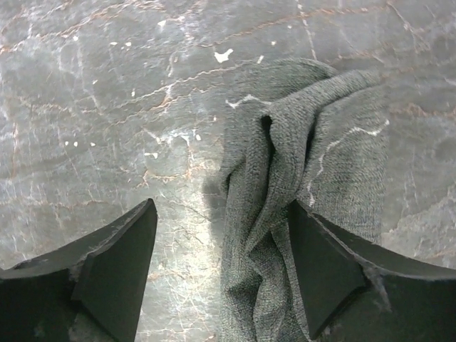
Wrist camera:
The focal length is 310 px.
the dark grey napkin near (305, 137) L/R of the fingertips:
right
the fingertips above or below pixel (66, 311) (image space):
above
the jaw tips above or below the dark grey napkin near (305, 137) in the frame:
below
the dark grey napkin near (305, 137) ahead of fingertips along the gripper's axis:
3 centimetres
